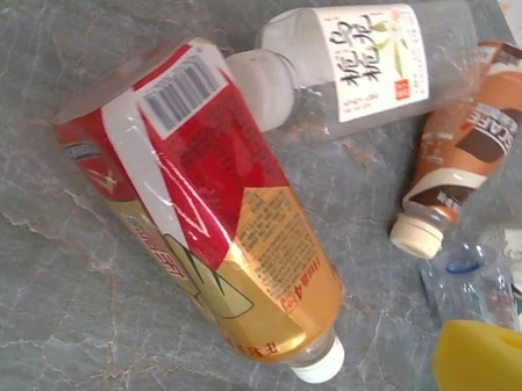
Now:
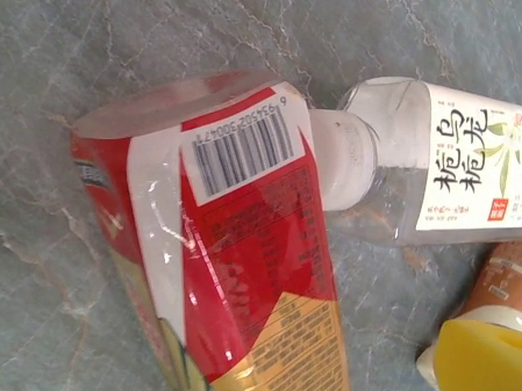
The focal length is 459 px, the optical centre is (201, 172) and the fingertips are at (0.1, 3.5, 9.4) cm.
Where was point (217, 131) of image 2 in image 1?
[159, 84]
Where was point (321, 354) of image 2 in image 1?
[290, 227]
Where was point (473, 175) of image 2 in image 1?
[372, 68]
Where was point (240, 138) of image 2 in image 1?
[177, 85]
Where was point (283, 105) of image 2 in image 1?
[200, 53]
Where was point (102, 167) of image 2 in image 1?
[87, 138]
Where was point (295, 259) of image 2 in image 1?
[246, 161]
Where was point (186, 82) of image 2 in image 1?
[127, 64]
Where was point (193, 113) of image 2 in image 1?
[138, 77]
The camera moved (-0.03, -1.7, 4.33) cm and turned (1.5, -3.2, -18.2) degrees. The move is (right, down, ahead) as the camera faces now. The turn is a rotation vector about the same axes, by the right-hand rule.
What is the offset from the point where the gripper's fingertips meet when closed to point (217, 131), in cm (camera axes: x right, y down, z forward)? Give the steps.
In image 1: (159, 84)
Lens distortion: small
With the camera's turn undone = (159, 84) rotated by (-1.5, 3.2, 18.2) degrees = (212, 92)
Parallax in y = 92 − 131 = -39 px
Pixels from centre = 92 − 172 = -80 px
Depth = (focal length × move down − pixels from centre × move ahead) ÷ parallax = (459 × (-1.7) − (-80) × 4.33) ÷ (-39) = (-780.3 − (-346.4)) ÷ (-39) = -433.9 ÷ (-39) = 11.1 cm
Right of the camera = (x − centre x) × depth ÷ focal length = (217 − 201) × 11.1 ÷ 459 = 0.4 cm
Down from the camera = (y − centre y) × depth ÷ focal length = (131 − 172) × 11.1 ÷ 459 = -1.0 cm
Offset = (right, down, depth) − fingertips = (0.4, -1.0, 11.1) − (0.1, 3.5, 9.4) = (0.3, -4.5, 1.7) cm
If I closed now, would that point be between the fingertips? no
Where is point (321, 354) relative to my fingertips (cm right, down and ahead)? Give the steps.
In image 1: (290, 227)
Lens distortion: small
With the camera's turn undone = (290, 227) rotated by (-1.5, 3.2, 18.2) degrees = (293, 269)
Parallax in y = 269 − 354 = -85 px
Pixels from centre = 269 − 172 = 97 px
Depth = (focal length × move down − pixels from centre × move ahead) ÷ parallax = (459 × (-1.7) − 97 × 4.33) ÷ (-85) = (-780.3 − 420.01) ÷ (-85) = -1200.31 ÷ (-85) = 14.1 cm
Right of the camera = (x − centre x) × depth ÷ focal length = (321 − 201) × 14.1 ÷ 459 = 3.7 cm
Down from the camera = (y − centre y) × depth ÷ focal length = (354 − 172) × 14.1 ÷ 459 = 5.6 cm
Offset = (right, down, depth) − fingertips = (3.7, 5.6, 14.1) − (0.1, 3.5, 9.4) = (3.6, 2.1, 4.7) cm
If I closed now, would that point be between the fingertips? no
